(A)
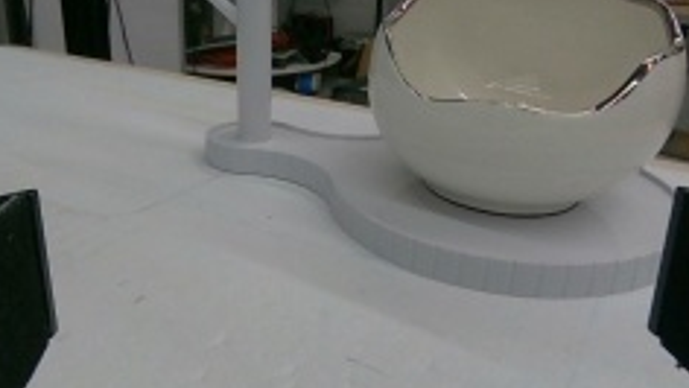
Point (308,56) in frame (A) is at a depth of 3207 mm.
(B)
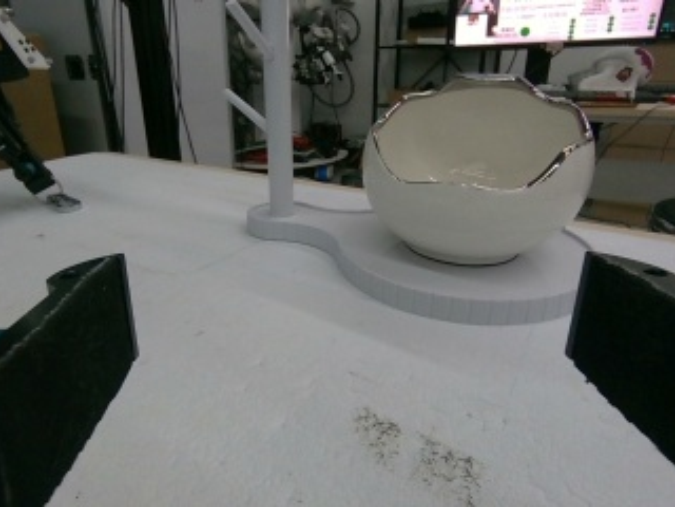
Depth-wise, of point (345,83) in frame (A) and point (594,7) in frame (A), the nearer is point (594,7) in frame (A).
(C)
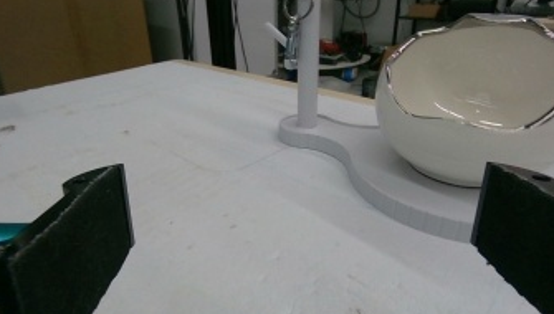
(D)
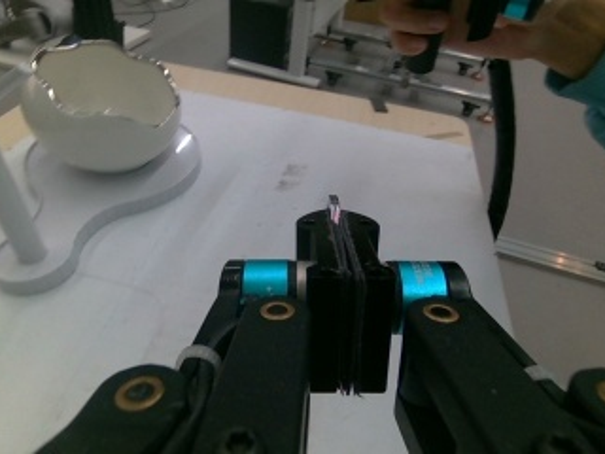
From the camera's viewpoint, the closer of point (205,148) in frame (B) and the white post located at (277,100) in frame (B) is the white post located at (277,100) in frame (B).
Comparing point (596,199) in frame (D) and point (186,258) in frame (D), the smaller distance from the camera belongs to point (186,258) in frame (D).
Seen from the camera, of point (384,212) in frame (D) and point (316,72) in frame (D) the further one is point (316,72) in frame (D).
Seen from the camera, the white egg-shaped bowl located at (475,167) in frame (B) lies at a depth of 325 mm.
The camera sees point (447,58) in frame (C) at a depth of 290 mm.
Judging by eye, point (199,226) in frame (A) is 298 mm from the camera.
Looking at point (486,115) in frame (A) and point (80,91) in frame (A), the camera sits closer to point (486,115) in frame (A).
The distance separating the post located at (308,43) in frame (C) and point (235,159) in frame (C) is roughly 125 mm.
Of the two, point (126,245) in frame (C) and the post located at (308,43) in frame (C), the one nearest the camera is point (126,245) in frame (C).
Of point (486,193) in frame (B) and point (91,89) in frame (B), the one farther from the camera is point (91,89) in frame (B).
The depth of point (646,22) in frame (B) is 1418 mm.
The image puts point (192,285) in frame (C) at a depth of 200 mm.
